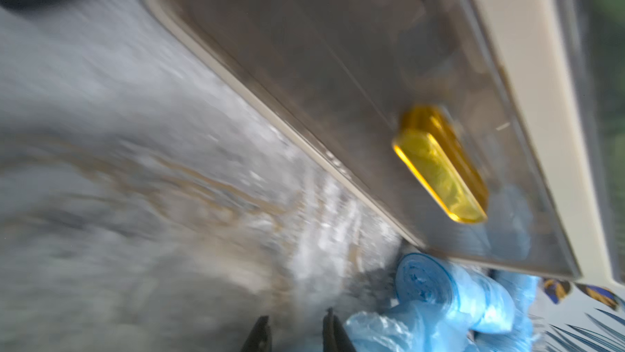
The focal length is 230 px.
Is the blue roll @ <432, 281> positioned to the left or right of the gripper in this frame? right
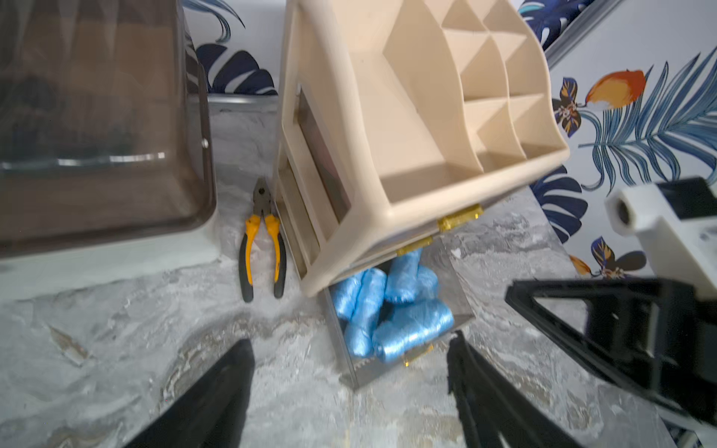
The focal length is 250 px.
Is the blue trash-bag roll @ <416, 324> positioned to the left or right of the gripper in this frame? right
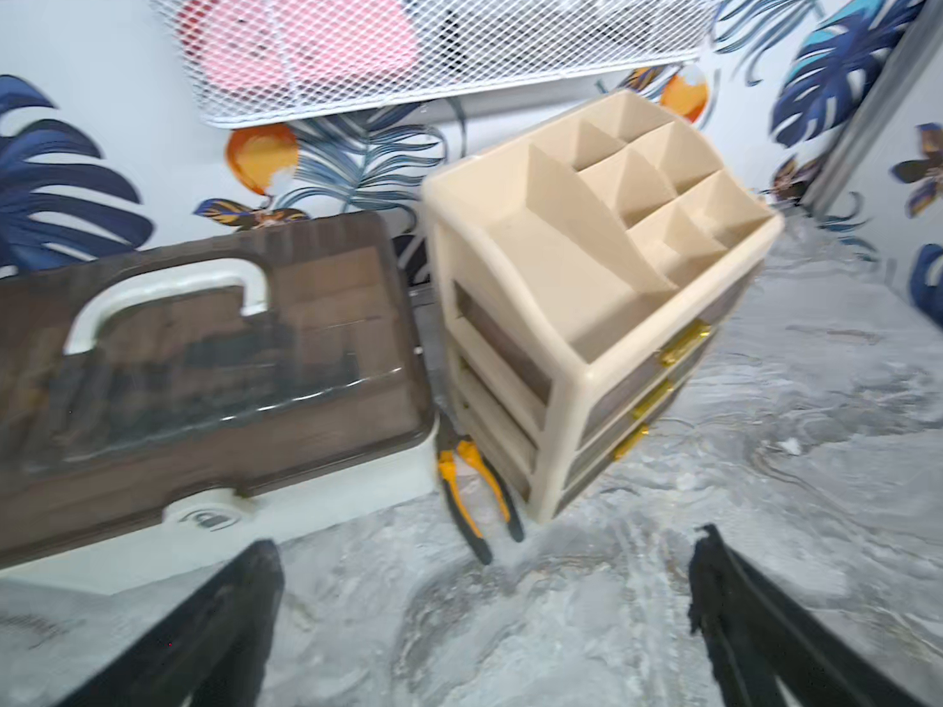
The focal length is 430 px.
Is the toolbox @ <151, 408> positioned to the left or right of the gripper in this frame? left
